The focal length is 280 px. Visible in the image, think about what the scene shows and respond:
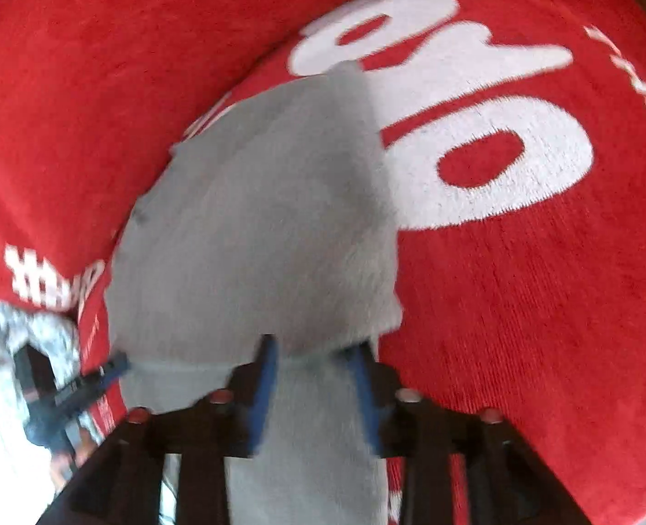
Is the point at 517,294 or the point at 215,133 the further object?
the point at 215,133

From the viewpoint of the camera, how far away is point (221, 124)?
0.21 meters

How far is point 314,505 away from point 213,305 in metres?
0.14

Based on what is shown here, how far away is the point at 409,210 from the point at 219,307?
0.13 metres

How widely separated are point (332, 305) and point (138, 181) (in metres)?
0.29

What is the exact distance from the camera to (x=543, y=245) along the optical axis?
0.09m

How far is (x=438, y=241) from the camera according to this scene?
0.11 m

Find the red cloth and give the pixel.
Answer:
[526,326]

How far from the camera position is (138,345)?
239 mm

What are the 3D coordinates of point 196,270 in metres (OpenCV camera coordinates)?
(-0.095, 0.006, 0.196)

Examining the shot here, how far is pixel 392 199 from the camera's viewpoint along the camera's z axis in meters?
0.13

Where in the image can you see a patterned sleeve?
[41, 326]

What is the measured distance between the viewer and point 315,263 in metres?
0.14

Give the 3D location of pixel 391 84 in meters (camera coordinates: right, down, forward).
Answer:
(0.041, -0.102, 0.134)

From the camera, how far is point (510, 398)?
0.09 metres

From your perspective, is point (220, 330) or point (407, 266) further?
point (220, 330)

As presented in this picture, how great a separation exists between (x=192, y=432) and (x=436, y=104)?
168mm

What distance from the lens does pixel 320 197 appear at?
0.14 m

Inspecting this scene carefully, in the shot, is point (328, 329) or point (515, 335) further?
point (328, 329)
